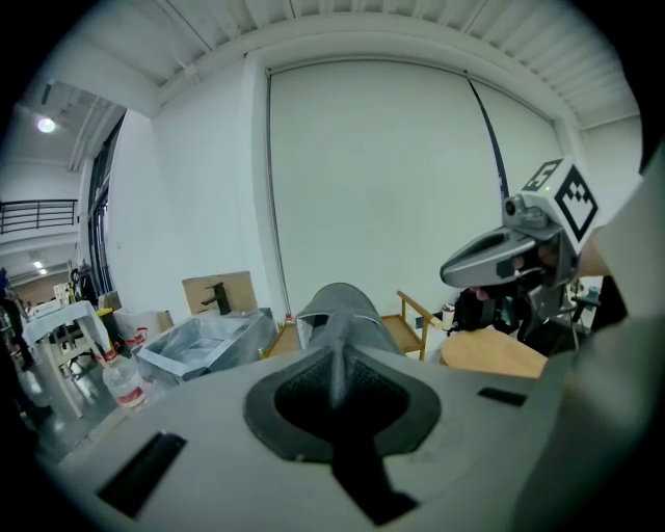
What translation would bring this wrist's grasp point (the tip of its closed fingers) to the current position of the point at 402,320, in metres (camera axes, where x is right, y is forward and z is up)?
(0.349, 0.641, -0.229)

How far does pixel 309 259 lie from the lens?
0.929 meters

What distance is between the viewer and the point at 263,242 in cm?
78.5

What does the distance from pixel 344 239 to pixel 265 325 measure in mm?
632

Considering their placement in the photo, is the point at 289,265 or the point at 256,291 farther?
the point at 289,265

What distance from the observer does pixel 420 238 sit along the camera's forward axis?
0.897 metres

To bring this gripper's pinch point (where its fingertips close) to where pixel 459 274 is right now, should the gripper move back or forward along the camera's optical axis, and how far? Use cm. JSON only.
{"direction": "forward", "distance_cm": 3.0}

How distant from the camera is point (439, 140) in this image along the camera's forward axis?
2.540ft

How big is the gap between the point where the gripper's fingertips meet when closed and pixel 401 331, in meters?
0.672

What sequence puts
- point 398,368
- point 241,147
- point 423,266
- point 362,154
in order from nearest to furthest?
point 398,368 → point 241,147 → point 362,154 → point 423,266

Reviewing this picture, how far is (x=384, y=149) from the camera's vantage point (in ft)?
2.651

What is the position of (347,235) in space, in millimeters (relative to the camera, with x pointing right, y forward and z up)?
(81, 903, 182)

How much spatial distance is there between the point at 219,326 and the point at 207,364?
0.398 metres

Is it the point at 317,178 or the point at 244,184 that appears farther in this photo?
the point at 317,178

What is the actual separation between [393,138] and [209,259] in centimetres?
135.8

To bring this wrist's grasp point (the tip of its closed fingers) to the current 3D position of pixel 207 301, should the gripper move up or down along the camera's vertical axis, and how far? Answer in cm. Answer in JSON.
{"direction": "down", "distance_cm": 11.5}

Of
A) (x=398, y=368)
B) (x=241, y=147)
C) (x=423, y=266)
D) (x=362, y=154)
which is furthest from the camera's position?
(x=423, y=266)

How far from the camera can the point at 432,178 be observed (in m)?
0.825

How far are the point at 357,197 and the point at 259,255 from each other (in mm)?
636

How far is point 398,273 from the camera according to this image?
36.87 inches

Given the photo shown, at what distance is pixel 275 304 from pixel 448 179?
4.404ft

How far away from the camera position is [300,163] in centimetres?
83.9

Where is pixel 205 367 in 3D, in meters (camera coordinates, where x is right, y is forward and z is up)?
(-0.377, 0.333, -0.297)

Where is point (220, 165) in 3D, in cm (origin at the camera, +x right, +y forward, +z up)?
(-65.1, 69.4, 58.2)

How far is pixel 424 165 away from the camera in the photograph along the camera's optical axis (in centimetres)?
81.3

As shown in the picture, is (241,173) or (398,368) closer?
(398,368)

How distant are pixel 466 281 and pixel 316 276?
0.845m
